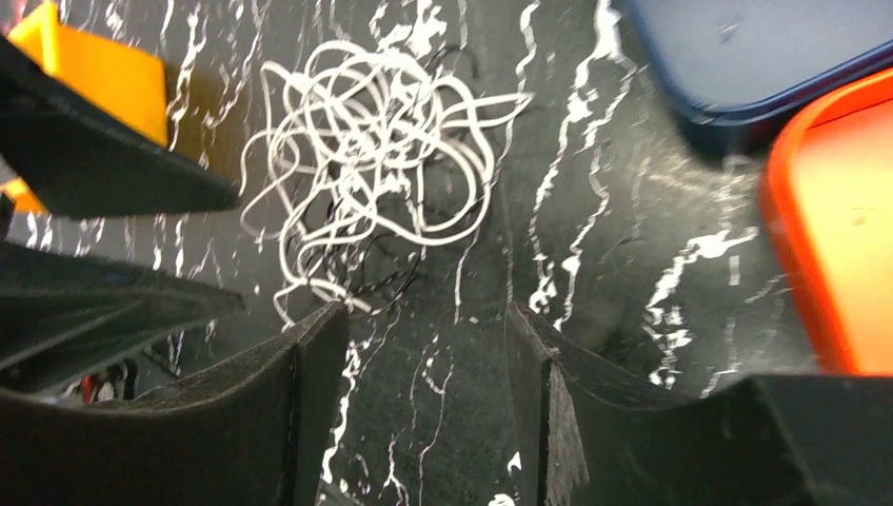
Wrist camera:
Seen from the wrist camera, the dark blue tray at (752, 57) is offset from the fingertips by 12.3cm to the right.
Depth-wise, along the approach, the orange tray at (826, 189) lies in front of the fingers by 3.6cm.
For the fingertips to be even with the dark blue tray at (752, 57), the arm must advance 8.2cm.
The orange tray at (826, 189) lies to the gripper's right.
